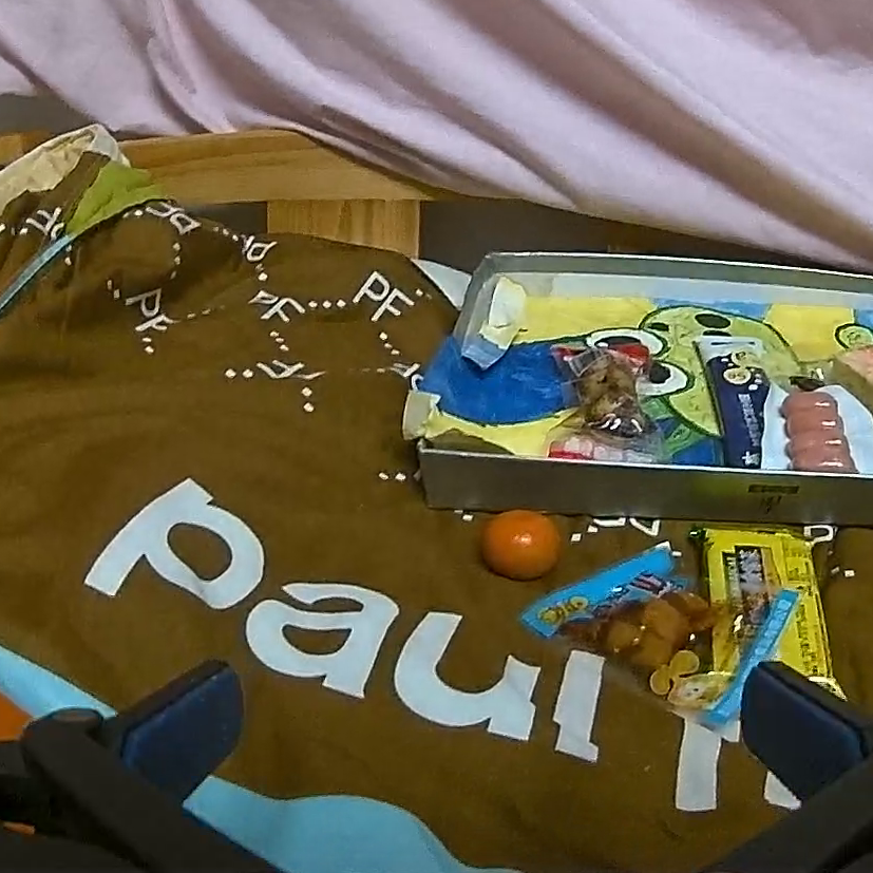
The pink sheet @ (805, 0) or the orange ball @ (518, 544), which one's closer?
The orange ball
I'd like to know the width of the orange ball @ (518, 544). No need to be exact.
0.03 m
